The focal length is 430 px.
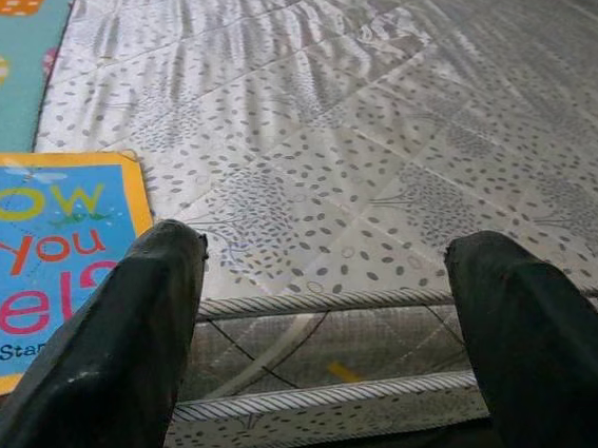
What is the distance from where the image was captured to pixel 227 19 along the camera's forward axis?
0.54m

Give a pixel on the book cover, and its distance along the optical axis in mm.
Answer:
(39, 251), 252 mm

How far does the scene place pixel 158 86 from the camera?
41.4cm

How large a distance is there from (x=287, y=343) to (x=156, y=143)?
0.657 feet

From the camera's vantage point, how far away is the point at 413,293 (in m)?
0.29

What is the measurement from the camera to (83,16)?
1.585ft

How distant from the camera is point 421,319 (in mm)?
294

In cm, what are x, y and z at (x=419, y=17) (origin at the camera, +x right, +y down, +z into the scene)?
(18.7, -32.1, 67.1)

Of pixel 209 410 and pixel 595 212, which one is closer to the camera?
pixel 209 410

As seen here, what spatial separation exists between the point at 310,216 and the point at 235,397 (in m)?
0.14

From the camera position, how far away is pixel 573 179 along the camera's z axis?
0.43 meters

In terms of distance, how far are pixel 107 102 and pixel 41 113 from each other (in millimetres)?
53

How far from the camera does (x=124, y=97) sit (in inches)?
15.47

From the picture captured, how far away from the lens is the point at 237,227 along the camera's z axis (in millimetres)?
310

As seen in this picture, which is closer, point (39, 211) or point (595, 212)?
point (39, 211)

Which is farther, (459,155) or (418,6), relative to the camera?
(418,6)

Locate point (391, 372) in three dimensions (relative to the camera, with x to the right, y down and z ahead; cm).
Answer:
(6.6, 10.6, 30.5)

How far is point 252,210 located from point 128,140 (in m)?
0.12
